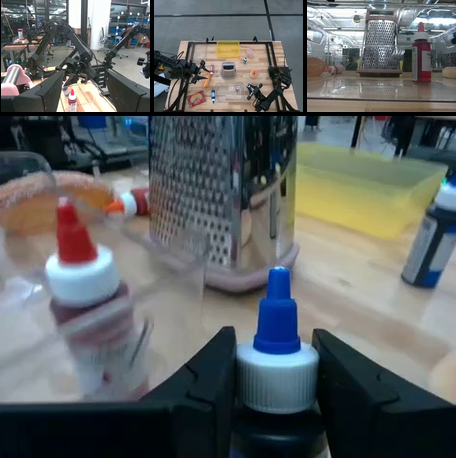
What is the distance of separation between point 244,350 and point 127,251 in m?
0.298

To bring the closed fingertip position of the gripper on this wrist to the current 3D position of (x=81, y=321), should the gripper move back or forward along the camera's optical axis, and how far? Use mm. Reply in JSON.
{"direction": "forward", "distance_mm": 29}

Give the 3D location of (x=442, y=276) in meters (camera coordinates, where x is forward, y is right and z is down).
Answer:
(0.317, 0.231, -0.012)

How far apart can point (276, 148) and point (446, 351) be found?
0.671 ft

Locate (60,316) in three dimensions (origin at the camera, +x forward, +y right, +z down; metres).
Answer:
(0.143, -0.076, 0.013)

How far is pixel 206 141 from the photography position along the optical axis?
0.228 meters

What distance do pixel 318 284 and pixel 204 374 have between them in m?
0.251

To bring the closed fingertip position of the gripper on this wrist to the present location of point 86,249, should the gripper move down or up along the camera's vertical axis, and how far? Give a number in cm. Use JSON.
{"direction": "up", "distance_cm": 3.5}

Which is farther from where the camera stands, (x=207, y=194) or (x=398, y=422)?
(x=207, y=194)

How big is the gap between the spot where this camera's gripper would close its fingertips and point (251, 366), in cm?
2.6

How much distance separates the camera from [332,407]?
0.079 metres

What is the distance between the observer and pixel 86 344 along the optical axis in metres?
0.149

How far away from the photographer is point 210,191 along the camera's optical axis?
0.242 meters

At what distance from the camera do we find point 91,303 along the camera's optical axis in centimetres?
14.0

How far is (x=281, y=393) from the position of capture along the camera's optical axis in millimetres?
82

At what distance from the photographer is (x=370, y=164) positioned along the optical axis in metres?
0.526

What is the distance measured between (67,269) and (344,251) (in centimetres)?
31.0

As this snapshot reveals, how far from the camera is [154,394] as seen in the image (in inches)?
2.49

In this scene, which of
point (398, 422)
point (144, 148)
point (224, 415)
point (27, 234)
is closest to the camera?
point (398, 422)

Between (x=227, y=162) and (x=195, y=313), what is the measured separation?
4.83 inches

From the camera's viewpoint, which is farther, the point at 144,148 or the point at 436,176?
the point at 144,148

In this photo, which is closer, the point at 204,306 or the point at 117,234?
the point at 204,306

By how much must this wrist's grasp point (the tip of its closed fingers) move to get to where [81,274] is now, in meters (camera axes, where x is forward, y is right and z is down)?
(0.025, -0.079, -0.024)

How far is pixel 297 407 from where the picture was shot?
0.273ft

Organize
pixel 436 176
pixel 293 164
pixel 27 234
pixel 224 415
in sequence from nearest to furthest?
pixel 224 415 < pixel 293 164 < pixel 27 234 < pixel 436 176

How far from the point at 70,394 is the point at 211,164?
18.5 centimetres

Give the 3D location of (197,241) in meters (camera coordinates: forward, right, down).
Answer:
(0.265, -0.026, -0.039)
